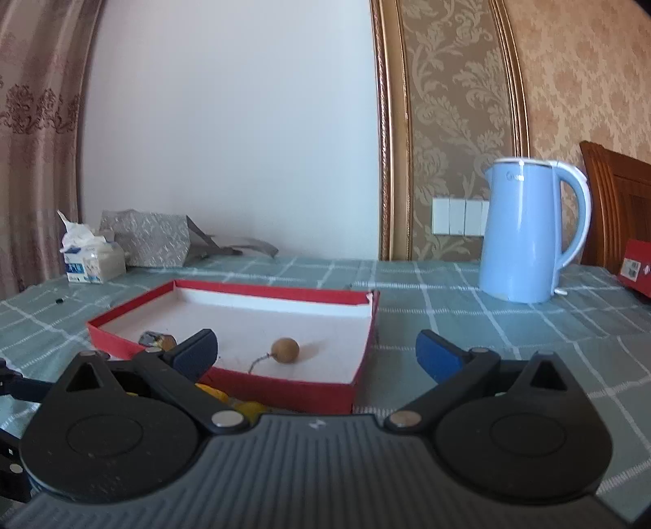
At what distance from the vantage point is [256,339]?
33.6 centimetres

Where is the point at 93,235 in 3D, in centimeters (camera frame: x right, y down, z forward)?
(-48.6, -4.8, 53.4)

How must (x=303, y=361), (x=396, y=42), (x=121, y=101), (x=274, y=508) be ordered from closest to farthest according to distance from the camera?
(x=274, y=508) → (x=303, y=361) → (x=396, y=42) → (x=121, y=101)

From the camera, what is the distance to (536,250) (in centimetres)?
38.9

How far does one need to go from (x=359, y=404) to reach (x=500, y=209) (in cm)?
39.5

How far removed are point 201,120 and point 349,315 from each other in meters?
0.825

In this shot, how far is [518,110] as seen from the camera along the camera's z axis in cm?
59.7

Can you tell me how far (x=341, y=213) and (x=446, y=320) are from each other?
527mm

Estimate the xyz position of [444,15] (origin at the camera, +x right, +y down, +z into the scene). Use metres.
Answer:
(0.356, -0.667, 0.580)

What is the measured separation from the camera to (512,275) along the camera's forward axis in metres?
0.414

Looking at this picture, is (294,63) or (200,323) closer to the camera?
(200,323)

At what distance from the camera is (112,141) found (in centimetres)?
95.3

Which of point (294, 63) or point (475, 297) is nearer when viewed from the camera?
point (475, 297)

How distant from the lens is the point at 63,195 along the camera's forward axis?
951 mm

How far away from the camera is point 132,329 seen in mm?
344

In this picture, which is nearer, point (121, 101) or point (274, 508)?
point (274, 508)

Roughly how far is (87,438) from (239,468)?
3.2cm

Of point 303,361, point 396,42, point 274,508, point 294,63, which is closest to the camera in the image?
point 274,508

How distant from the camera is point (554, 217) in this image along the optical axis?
374mm

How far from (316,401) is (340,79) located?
0.835 metres

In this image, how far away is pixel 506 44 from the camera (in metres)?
0.556

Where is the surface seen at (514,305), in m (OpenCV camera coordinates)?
(0.311, 0.076, 0.396)

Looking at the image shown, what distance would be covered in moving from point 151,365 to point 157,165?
1058 mm
